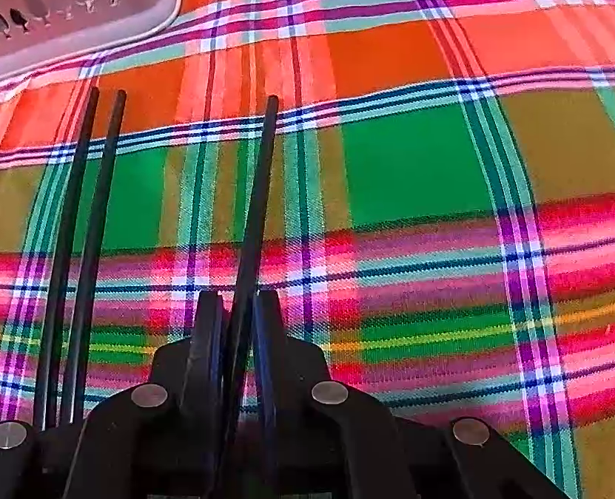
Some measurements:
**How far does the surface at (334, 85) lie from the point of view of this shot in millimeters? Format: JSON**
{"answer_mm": 163}

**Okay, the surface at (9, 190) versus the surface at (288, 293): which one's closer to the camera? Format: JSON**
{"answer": "surface at (288, 293)"}

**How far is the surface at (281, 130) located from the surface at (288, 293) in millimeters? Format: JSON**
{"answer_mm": 61}

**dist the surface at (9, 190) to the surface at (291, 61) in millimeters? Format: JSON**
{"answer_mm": 133}

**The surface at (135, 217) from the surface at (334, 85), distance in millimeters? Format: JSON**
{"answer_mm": 88}

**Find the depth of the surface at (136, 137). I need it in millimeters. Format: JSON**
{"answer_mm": 169}

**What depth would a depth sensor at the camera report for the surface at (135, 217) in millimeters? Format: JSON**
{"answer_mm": 151}

